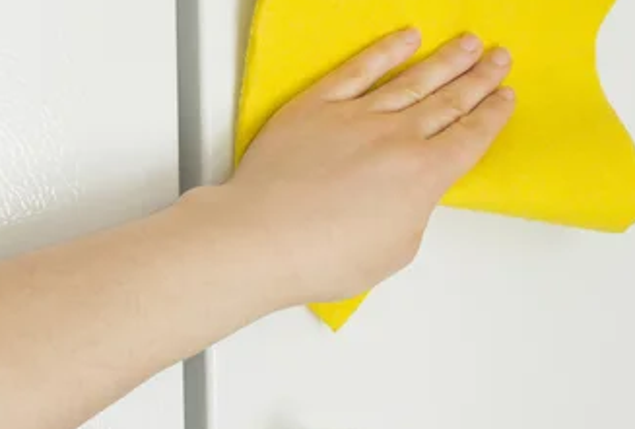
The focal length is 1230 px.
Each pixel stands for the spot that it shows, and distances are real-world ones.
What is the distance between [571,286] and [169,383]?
22 cm

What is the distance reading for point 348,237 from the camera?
1.65 feet

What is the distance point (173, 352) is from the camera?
46 cm

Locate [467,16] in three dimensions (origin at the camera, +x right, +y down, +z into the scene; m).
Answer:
(0.07, -0.09, 0.57)

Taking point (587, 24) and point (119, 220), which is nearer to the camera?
point (119, 220)

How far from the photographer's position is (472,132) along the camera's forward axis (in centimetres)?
55

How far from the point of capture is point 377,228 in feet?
1.67

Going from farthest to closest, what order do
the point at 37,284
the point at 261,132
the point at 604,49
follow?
the point at 604,49
the point at 261,132
the point at 37,284

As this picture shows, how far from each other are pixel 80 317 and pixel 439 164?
0.18 meters

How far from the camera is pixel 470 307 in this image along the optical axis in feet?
1.91

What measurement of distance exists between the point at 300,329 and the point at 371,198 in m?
0.07

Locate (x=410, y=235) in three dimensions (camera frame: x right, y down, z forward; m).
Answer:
(0.04, 0.01, 0.52)

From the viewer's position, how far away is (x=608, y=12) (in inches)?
24.0

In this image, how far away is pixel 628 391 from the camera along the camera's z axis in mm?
634

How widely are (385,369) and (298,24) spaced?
16cm

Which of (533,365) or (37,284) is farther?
(533,365)

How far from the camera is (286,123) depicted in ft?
1.68

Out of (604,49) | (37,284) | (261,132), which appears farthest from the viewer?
(604,49)

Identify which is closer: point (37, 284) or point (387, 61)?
point (37, 284)

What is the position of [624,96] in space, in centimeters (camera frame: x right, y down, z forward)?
(16, -6, 63)

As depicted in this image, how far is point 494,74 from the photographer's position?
0.57 meters

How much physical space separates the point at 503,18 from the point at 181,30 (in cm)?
15

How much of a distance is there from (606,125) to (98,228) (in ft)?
0.83
